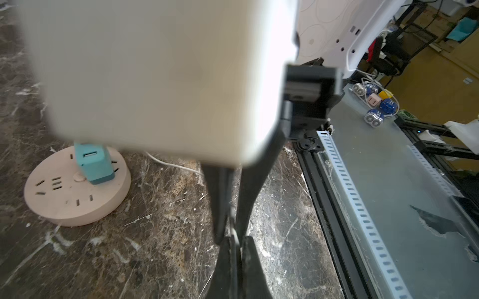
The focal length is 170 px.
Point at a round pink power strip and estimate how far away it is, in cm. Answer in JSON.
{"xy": [73, 202], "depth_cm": 19.8}
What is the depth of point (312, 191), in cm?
34.6
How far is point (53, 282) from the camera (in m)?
0.178
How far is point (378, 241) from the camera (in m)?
0.320
